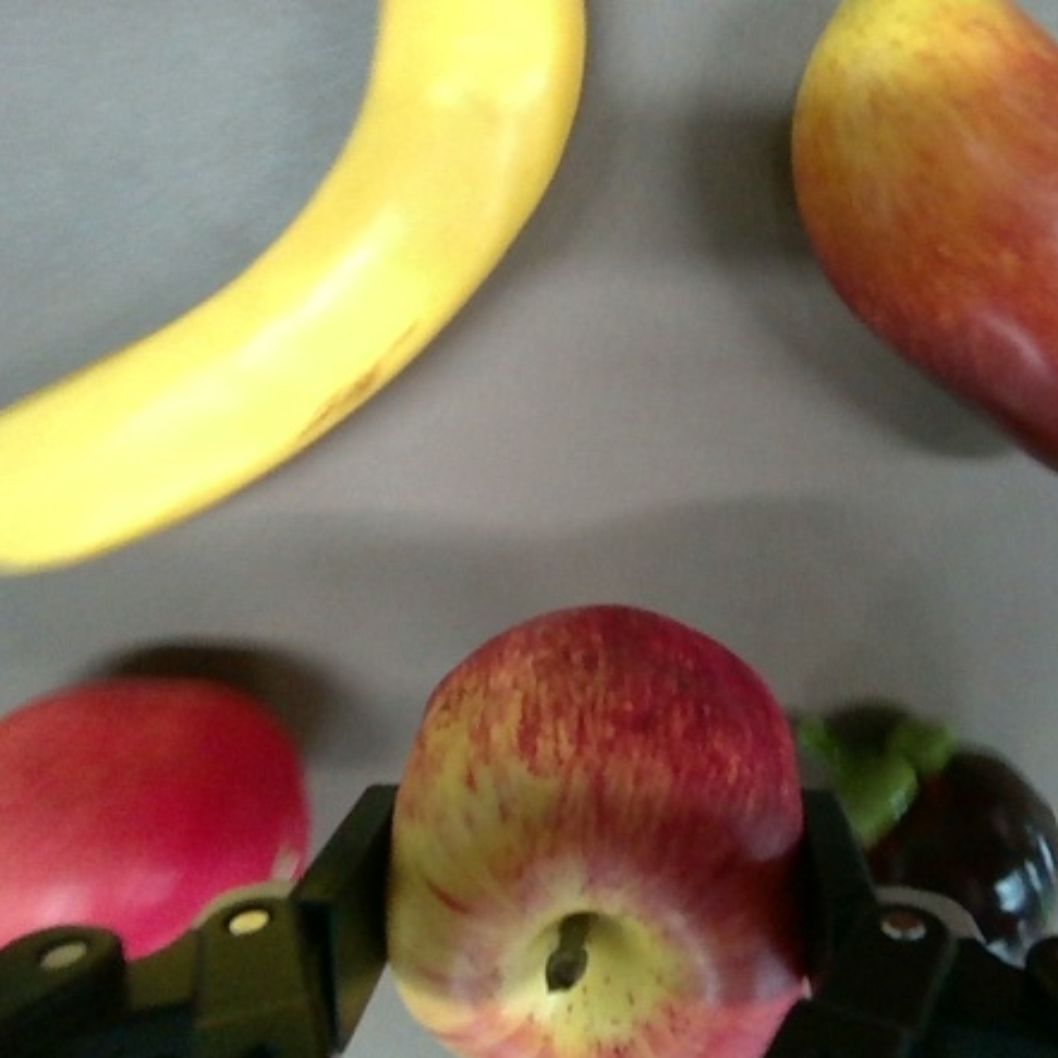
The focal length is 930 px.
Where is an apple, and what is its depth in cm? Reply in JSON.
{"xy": [594, 843], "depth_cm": 12.8}
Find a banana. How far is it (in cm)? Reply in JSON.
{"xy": [132, 444], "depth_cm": 18.0}
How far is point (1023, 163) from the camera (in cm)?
16.2
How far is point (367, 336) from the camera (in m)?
0.176
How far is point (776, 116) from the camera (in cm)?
20.4
